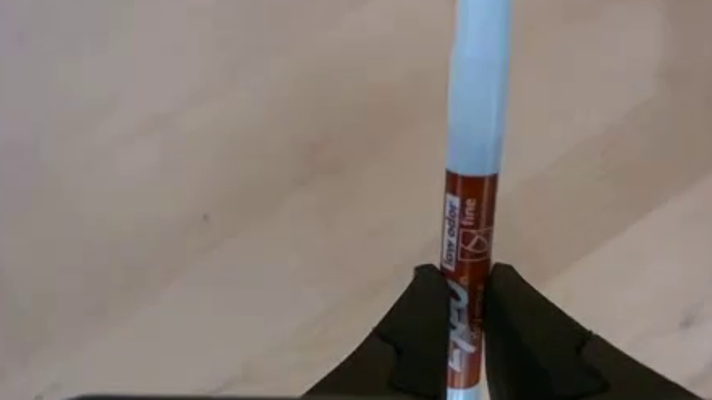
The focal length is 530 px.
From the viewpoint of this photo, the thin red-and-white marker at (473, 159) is 8.9 cm away.
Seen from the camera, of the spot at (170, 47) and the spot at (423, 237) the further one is the spot at (423, 237).
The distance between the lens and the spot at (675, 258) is 23.0 cm.
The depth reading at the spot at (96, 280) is 19.7 cm.
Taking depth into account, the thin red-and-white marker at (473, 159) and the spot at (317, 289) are 13.2 cm apart.
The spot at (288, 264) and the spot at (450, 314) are 12.9 cm apart.
